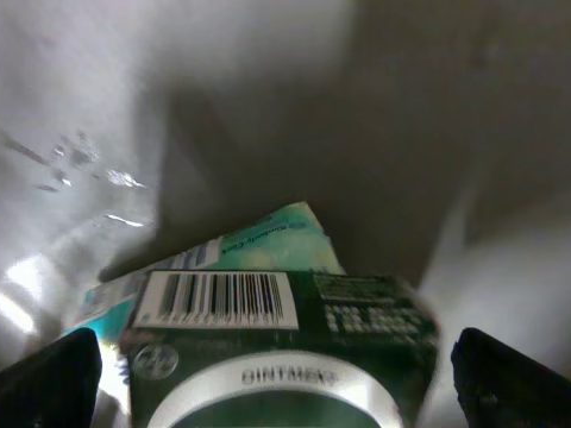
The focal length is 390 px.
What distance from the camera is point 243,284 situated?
89 mm

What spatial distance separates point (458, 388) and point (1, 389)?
96mm

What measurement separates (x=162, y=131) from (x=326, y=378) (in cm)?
7.6

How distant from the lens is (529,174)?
116 mm

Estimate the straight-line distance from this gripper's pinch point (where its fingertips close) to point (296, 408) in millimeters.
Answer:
24

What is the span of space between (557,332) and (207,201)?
13.0 centimetres

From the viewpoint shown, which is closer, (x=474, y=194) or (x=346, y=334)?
(x=346, y=334)

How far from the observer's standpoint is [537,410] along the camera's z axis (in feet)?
0.213

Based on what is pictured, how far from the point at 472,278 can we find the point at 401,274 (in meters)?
0.024

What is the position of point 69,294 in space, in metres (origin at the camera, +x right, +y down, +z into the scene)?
(-0.071, 0.026, 0.124)

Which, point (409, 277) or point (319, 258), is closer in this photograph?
point (319, 258)

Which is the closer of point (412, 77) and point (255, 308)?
point (255, 308)

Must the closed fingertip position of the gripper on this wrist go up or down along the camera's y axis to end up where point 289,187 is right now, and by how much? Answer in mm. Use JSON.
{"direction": "up", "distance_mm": 42}

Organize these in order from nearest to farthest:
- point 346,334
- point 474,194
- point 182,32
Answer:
point 346,334
point 182,32
point 474,194

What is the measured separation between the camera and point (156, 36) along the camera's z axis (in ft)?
0.318

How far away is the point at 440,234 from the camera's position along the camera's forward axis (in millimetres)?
122

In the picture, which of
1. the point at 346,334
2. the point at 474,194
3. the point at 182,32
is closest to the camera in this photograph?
the point at 346,334

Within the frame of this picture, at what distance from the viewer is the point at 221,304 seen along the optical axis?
82mm

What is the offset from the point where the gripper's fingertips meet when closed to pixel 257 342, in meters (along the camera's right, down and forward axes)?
(-0.001, -0.009, -0.021)

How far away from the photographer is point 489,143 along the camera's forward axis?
112 millimetres

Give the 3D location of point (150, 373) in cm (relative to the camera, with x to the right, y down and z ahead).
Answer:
(-2.5, 3.0, 7.1)

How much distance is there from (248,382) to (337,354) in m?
0.018

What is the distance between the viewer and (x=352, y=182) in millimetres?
115

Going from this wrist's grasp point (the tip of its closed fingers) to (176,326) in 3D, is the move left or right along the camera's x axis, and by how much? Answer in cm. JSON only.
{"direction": "left", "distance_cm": 1.8}

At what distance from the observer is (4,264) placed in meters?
0.118

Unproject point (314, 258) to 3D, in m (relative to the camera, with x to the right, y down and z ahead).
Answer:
(0.007, 0.012, 0.100)

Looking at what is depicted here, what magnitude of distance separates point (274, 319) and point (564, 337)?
4.71 inches
